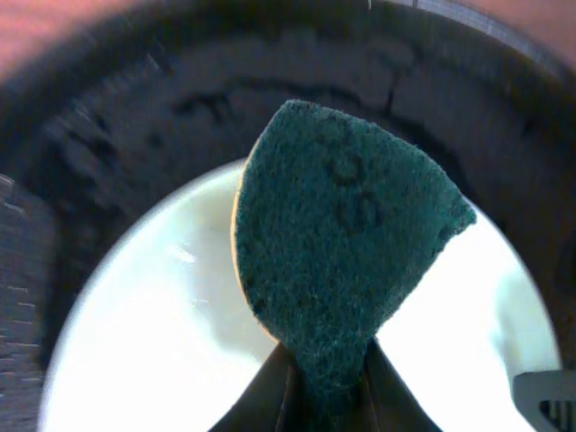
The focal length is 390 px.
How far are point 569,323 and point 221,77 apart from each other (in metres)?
0.196

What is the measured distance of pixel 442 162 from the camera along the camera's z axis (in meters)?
0.179

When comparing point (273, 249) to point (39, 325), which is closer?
point (273, 249)

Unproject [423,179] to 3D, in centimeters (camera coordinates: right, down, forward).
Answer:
(2.9, -0.8, 8.1)

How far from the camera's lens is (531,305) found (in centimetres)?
16.9

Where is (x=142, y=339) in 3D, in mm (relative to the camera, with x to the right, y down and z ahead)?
(-56, 48, 157)

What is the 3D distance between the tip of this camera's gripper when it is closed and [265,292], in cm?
2.8

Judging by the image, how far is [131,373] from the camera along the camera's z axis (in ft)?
0.506

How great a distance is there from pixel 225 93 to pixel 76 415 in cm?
13.8

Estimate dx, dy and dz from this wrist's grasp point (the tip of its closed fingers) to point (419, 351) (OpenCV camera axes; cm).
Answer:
(4.8, 2.5, 7.0)

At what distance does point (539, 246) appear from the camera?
0.575ft

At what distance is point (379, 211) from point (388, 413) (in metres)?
0.038

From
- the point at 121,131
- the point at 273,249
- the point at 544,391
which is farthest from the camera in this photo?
the point at 121,131

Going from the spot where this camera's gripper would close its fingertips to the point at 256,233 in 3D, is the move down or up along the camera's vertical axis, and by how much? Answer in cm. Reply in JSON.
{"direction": "up", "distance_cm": 3.1}

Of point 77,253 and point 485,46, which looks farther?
point 485,46

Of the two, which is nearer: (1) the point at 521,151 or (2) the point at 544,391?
(2) the point at 544,391

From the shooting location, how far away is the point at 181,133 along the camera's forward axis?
6.71 inches

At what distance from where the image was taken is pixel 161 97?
0.172 m

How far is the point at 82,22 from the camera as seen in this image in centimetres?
18.1

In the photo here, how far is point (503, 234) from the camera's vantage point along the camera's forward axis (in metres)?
0.174

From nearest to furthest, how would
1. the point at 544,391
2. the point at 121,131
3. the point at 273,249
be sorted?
the point at 273,249
the point at 544,391
the point at 121,131

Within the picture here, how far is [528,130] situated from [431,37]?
0.068 meters

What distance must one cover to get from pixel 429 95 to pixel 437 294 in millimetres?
95

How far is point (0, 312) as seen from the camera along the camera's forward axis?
0.151 meters

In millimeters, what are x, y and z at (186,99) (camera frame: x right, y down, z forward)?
(-43, -50, 173)

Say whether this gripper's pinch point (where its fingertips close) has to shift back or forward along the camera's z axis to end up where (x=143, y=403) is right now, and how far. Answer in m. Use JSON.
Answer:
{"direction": "forward", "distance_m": 0.058}
